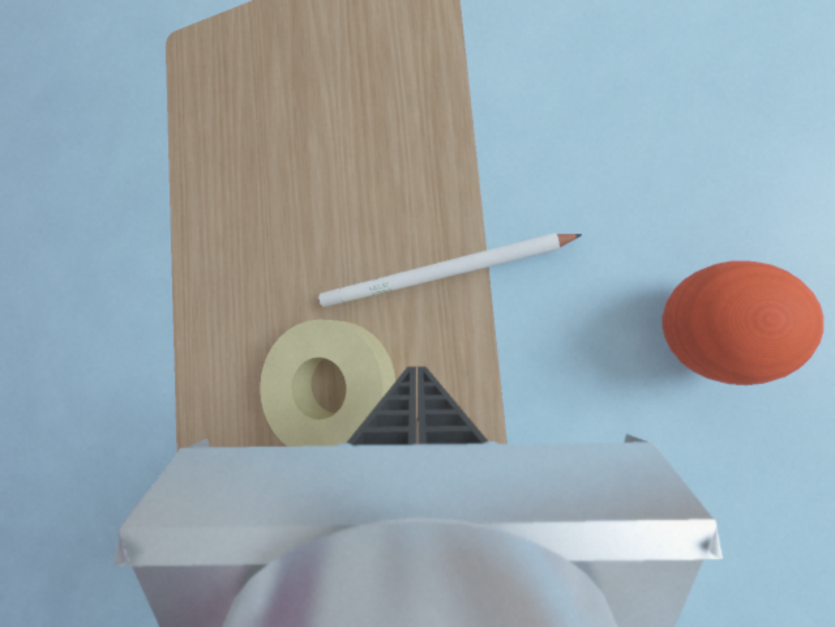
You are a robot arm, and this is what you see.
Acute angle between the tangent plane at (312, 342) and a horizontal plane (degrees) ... 0
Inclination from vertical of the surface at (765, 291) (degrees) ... 67
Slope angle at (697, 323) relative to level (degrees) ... 50
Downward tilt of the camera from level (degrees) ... 73
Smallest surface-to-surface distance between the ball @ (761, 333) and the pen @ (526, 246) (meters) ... 0.045
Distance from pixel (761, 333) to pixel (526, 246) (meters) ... 0.093
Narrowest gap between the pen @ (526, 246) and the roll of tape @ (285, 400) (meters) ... 0.008
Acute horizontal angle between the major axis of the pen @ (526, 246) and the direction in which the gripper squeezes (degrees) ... 10
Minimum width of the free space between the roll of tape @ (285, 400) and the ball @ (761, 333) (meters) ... 0.125
